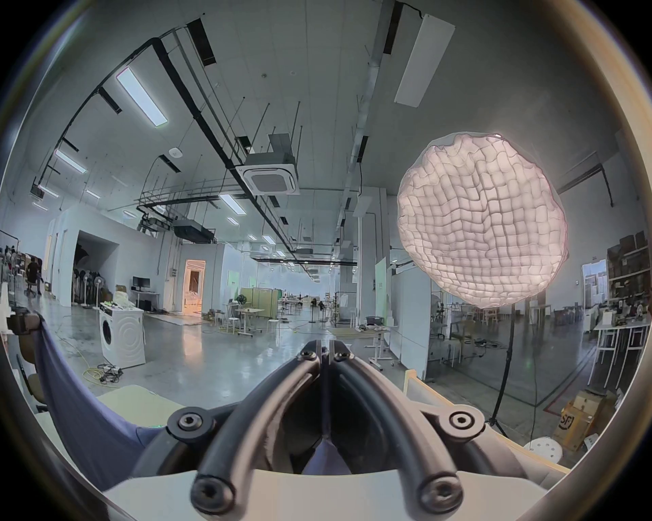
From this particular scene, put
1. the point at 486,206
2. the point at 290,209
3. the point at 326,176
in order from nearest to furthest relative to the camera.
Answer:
the point at 486,206 → the point at 326,176 → the point at 290,209

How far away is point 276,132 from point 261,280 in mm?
5431

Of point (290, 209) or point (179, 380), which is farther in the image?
point (290, 209)

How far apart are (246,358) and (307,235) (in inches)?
247.63

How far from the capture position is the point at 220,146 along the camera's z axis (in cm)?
271.2

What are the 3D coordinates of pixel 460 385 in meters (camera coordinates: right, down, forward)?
(2.008, 1.864, 2.003)

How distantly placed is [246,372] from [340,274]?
5709mm

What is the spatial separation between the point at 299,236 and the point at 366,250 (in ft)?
11.666

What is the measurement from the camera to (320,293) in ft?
25.309

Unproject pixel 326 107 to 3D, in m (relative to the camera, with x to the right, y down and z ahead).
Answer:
(-0.003, -3.485, 3.465)

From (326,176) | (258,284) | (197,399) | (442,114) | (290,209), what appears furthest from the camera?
(290,209)

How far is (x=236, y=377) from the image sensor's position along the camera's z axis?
2.382m

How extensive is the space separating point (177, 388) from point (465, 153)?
3.273 metres

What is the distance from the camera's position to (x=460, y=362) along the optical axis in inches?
110.93

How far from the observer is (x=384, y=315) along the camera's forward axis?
3726 mm

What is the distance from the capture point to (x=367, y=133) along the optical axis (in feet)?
13.779

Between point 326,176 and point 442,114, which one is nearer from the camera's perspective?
point 442,114

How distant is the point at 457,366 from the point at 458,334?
109.2cm

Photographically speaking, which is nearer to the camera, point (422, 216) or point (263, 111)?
point (422, 216)

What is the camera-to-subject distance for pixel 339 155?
5.166 m

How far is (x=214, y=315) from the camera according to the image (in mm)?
6173

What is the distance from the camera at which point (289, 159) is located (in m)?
2.955

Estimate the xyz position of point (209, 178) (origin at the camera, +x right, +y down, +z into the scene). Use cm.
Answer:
(-423.5, -296.2, 574.6)
